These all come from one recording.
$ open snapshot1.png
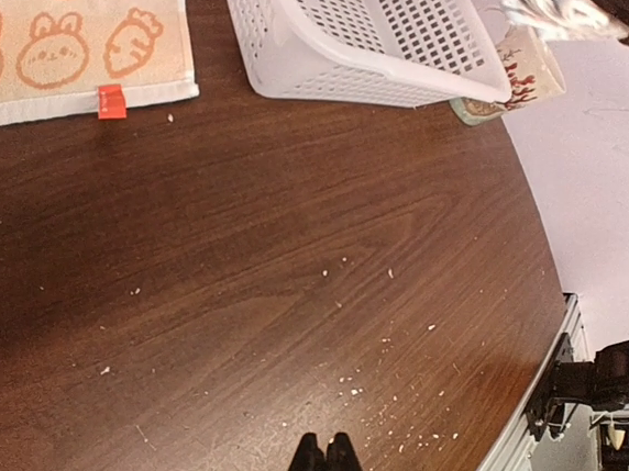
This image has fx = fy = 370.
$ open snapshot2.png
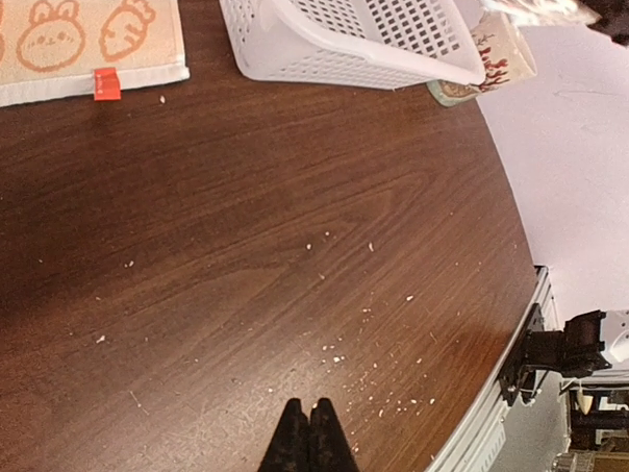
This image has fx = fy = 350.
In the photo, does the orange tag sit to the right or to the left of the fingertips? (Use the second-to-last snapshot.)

left

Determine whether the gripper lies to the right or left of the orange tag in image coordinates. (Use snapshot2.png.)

right

